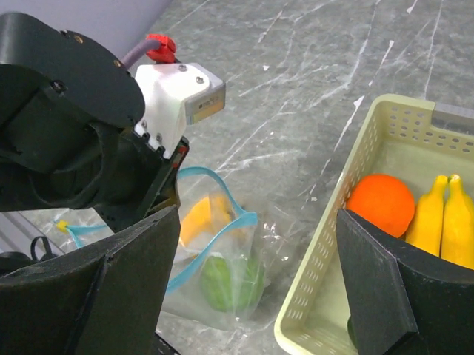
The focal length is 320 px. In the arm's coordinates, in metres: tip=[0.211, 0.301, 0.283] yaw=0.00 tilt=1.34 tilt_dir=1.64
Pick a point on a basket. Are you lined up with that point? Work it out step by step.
Basket: at (424, 140)
Spot straight below the gripper: (336, 289)
Gap right in the picture ≈ 0.127 m
Gap up in the picture ≈ 0.167 m
Picture right, in the arm's axes = (cos(yaw), sin(yaw)) = (cos(0.00), sin(0.00)) = (1.000, 0.000)
Picture up, in the arm's axes = (-sin(yaw), cos(yaw)) = (0.000, 1.000)
Move = gap right · picture right + gap up · picture up = 0.127 · (1.000, 0.000) + 0.167 · (0.000, 1.000) = (0.127, 0.167) m
Goal = tip + move = (0.211, 0.301) + (0.127, 0.167) = (0.338, 0.468) m
Length of the move = √(0.127² + 0.167²) = 0.210 m
Lined up (within 0.02 m)? 0.210 ≥ 0.02, so no
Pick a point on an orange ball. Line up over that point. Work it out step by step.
Orange ball: at (381, 200)
Spot straight below the gripper: (336, 289)
Gap right in the picture ≈ 0.063 m
Gap up in the picture ≈ 0.078 m
Picture right, in the arm's axes = (cos(yaw), sin(yaw)) = (cos(0.00), sin(0.00)) = (1.000, 0.000)
Picture up, in the arm's axes = (-sin(yaw), cos(yaw)) = (0.000, 1.000)
Move = gap right · picture right + gap up · picture up = 0.063 · (1.000, 0.000) + 0.078 · (0.000, 1.000) = (0.063, 0.078) m
Goal = tip + move = (0.211, 0.301) + (0.063, 0.078) = (0.274, 0.379) m
Length of the move = √(0.063² + 0.078²) = 0.100 m
Lined up to begin with (within 0.02 m)? 0.100 ≥ 0.02, so no
